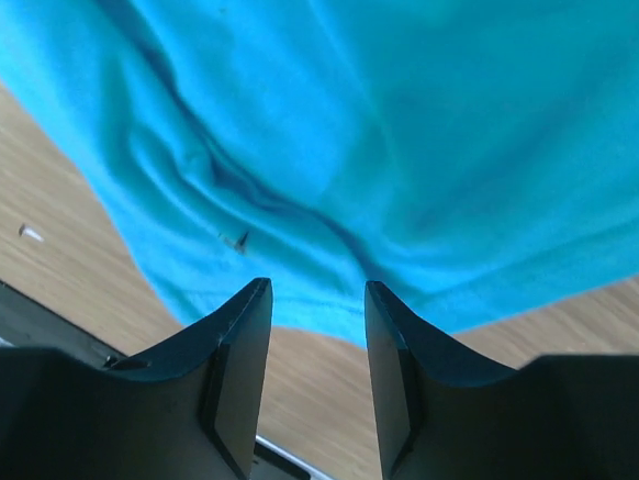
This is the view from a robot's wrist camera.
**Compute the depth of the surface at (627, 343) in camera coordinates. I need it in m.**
It's roughly 0.156 metres from the lens.

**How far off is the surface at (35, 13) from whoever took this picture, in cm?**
The camera is 12.4 centimetres from the surface at (35, 13).

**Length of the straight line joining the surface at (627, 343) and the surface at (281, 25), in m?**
About 0.162 metres, straight-line.

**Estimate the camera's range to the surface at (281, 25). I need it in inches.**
Approximately 4.7 inches.

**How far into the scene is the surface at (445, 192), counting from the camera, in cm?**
Maybe 13.9 centimetres.

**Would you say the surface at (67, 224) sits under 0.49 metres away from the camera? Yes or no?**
yes

